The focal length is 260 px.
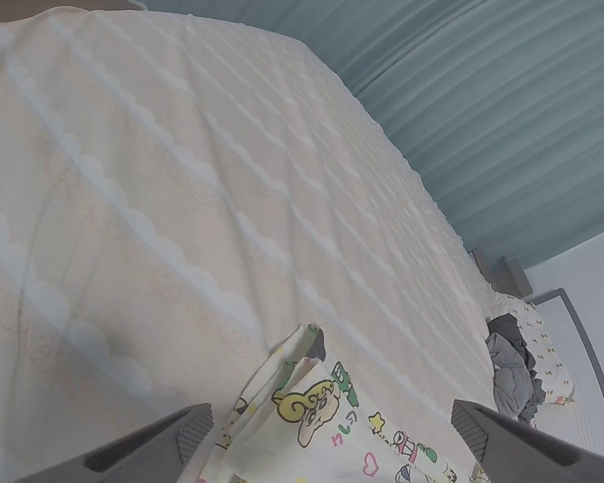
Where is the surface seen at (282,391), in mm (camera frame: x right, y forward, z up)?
(-14, 142, -92)

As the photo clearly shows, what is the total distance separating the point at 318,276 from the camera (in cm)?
26.0

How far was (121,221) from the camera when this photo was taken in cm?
15.3

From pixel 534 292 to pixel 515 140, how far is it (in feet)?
3.393

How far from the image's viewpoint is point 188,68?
29.6 cm

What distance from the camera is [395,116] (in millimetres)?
1214

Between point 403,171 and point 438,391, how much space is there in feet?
2.566

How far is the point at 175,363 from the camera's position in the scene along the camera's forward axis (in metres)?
0.129

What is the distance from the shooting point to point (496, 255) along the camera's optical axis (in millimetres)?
1524

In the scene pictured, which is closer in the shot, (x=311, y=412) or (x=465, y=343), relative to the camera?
(x=311, y=412)

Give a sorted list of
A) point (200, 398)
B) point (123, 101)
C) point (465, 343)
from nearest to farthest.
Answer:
point (200, 398) → point (123, 101) → point (465, 343)

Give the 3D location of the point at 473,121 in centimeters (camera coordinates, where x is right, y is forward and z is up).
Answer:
(85.6, 110.3, 65.4)

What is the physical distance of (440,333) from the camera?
16.24 inches

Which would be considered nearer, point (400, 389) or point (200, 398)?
point (200, 398)

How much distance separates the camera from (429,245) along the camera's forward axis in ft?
2.132

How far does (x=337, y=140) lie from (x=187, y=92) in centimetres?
31.9

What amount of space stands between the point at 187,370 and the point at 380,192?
1.703ft

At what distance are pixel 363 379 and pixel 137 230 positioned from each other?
23.2 cm

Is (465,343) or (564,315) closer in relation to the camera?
(465,343)

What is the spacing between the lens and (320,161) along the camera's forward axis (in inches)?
15.75

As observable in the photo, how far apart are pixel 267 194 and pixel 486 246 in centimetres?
179.3

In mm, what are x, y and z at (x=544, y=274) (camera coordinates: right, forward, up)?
(1708, 1331, -173)

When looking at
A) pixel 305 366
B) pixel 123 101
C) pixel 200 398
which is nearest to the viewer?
pixel 200 398
